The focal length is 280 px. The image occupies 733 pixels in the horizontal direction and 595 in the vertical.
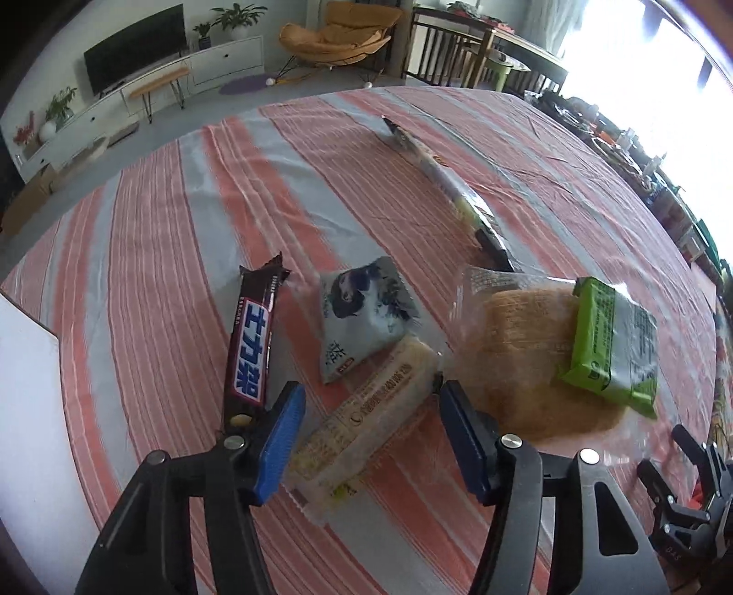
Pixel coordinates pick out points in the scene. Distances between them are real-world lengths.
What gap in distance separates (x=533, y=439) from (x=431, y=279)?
112 mm

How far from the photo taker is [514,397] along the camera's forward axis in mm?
99

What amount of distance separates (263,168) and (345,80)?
6.700 ft

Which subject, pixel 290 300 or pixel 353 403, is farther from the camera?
pixel 290 300

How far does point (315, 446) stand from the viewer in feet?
0.35

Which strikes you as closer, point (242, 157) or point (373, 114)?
point (242, 157)

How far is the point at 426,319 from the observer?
0.526ft

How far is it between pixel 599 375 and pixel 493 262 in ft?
0.40

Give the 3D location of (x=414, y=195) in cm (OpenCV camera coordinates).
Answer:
(3.5, -9.5, 20.9)

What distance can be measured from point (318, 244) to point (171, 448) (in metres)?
0.15

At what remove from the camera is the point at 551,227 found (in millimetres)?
220

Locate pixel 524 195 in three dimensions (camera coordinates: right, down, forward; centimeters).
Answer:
(15.5, -12.0, 23.6)

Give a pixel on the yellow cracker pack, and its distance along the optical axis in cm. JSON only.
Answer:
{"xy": [367, 421], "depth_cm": 11.3}

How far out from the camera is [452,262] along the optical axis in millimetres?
182

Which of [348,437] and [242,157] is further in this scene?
[242,157]

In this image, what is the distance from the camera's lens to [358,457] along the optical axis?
10.7 centimetres

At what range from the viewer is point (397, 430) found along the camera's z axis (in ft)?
0.38

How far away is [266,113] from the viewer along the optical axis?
26.2cm
